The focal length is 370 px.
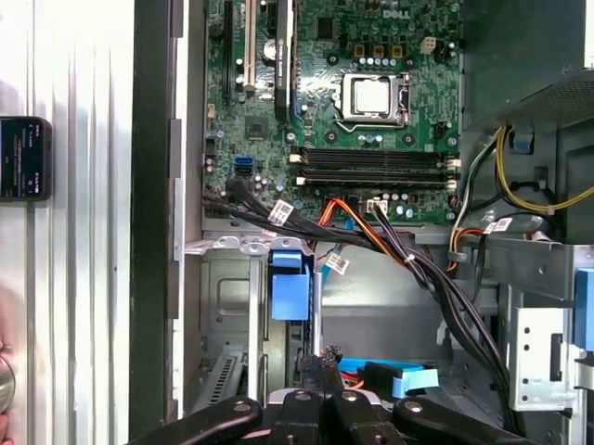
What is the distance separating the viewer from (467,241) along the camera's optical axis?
1.080 feet

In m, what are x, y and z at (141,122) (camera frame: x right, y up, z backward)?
(-0.081, 0.054, -0.189)

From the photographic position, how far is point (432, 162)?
1.150ft

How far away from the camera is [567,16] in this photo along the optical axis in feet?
0.759

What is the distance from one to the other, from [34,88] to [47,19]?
2.75 inches

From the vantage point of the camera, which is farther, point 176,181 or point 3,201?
point 3,201

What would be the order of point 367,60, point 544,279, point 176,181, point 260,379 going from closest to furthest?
point 176,181 < point 260,379 < point 544,279 < point 367,60

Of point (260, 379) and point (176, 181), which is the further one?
point (260, 379)

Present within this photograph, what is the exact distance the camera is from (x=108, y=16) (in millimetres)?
360

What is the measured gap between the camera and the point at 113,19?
0.360 meters

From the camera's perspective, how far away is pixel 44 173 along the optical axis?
34.7 cm

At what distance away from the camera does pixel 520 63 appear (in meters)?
0.278

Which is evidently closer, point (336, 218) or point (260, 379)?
point (260, 379)

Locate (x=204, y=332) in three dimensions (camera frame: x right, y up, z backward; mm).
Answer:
(-91, -104, -362)

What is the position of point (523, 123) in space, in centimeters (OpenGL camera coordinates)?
(20.8, 9.5, -33.4)

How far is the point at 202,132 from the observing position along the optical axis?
0.344 meters

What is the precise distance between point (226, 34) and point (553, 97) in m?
0.279

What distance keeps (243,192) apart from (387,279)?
0.177 m

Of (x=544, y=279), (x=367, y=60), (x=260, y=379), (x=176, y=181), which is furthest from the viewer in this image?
(x=367, y=60)

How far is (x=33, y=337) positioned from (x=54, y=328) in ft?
0.074

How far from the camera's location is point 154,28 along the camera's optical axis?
0.189m

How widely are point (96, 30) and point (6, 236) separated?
0.223m

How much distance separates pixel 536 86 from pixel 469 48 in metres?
0.127
